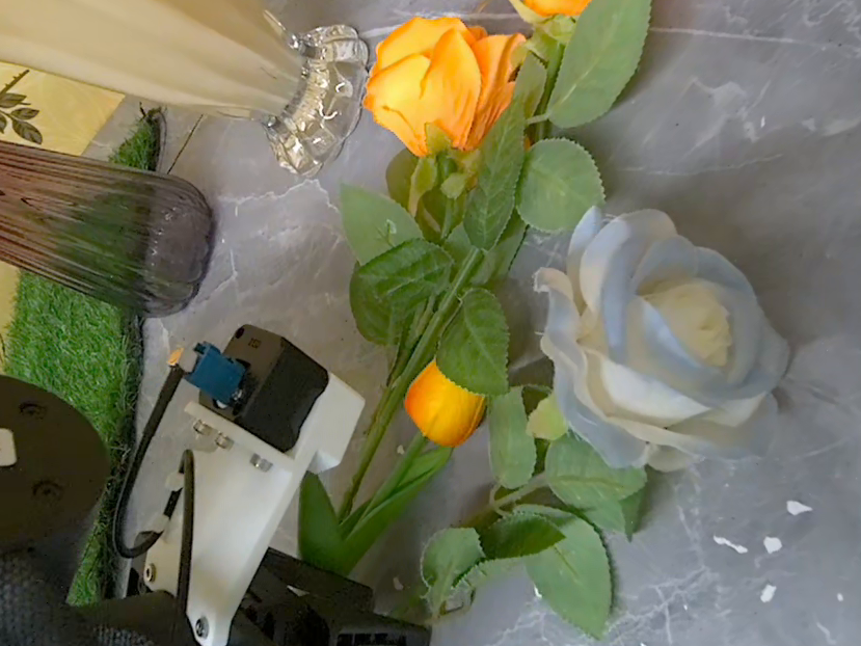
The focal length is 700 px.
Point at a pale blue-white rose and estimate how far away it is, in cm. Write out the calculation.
Pixel: (658, 341)
Edges: (581, 436), (729, 262)
Size in the image = sqrt((729 - 581)^2 + (436 - 262)^2) = 228 px
Actual size: about 6.6 cm
Depth = focal length * actual size / size in the image = 700 * 6.6 / 228 = 20.3 cm
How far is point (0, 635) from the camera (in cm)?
14.9
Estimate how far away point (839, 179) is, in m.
0.223
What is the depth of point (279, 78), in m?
0.402
